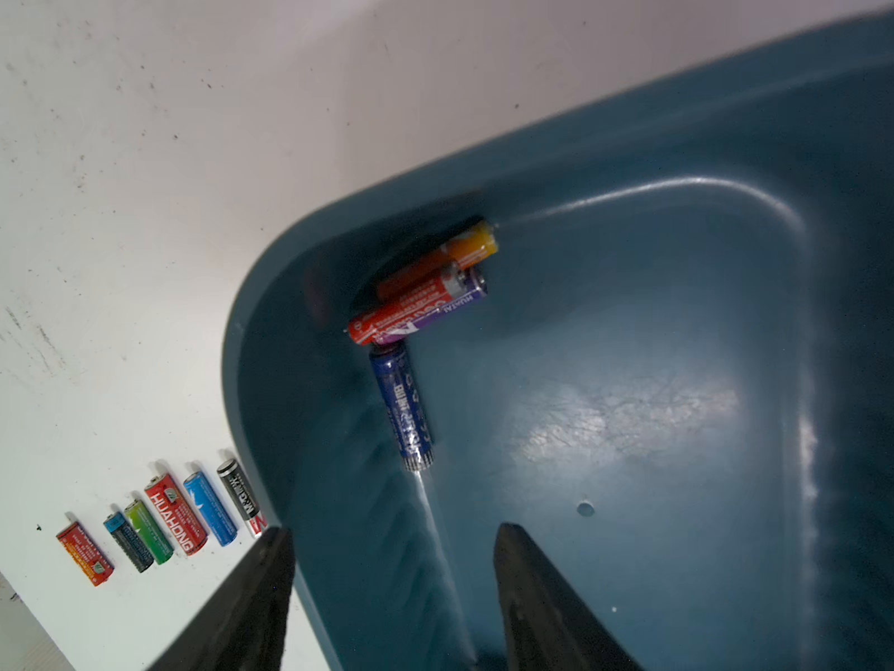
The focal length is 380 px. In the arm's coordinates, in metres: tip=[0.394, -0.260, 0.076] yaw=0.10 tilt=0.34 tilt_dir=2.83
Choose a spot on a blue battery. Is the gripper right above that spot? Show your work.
Blue battery: pixel (403, 406)
Going straight down, the gripper lands at: (447, 413)
Gap right in the image ~ -0.016 m
Gap up in the image ~ 0.005 m
Image right, in the arm's axes = (cos(yaw), sin(yaw)) = (cos(0.10), sin(0.10)) = (0.995, 0.100)
Image up, in the arm's axes = (-sin(yaw), cos(yaw)) = (-0.100, 0.995)
Move = gap right * image right + gap up * image up = -0.016 * (0.995, 0.100) + 0.005 * (-0.100, 0.995) = (-0.016, 0.003) m
Goal = tip + move = (0.394, -0.260) + (-0.016, 0.003) = (0.378, -0.257) m
Distance to move = sqrt((-0.016)**2 + 0.003**2) = 0.016 m
Lined up (within 0.02 m)? 0.016 < 0.02, so yes
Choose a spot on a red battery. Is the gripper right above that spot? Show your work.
Red battery: pixel (412, 313)
Going straight down, the gripper lands at: (447, 413)
Gap right in the image ~ -0.011 m
Gap up in the image ~ 0.042 m
Image right, in the arm's axes = (cos(yaw), sin(yaw)) = (cos(0.10), sin(0.10)) = (0.995, 0.100)
Image up, in the arm's axes = (-sin(yaw), cos(yaw)) = (-0.100, 0.995)
Move = gap right * image right + gap up * image up = -0.011 * (0.995, 0.100) + 0.042 * (-0.100, 0.995) = (-0.015, 0.041) m
Goal = tip + move = (0.394, -0.260) + (-0.015, 0.041) = (0.379, -0.219) m
Distance to move = sqrt((-0.015)**2 + 0.041**2) = 0.044 m
Lined up (within 0.02 m)? 0.044 >= 0.02, so no
